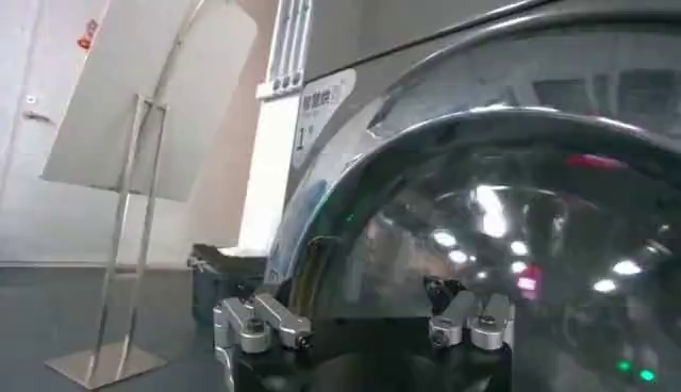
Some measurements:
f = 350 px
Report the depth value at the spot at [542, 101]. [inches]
11.4 inches.
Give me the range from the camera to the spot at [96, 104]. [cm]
116.7 centimetres.
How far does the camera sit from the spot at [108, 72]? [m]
1.165 metres.
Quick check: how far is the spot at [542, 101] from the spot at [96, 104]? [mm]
1349 millimetres.
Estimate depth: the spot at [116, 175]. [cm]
128.1 centimetres.
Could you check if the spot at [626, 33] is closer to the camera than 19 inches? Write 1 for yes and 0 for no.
1
